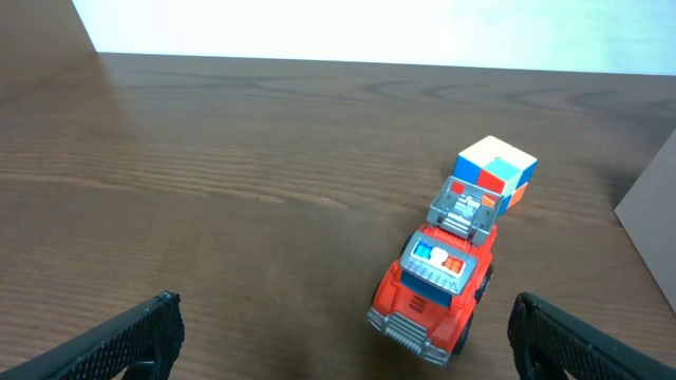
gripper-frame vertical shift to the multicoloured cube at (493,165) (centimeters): 3.7 down
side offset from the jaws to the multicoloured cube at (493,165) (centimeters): 13.2 right
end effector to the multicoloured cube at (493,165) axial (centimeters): 20.3
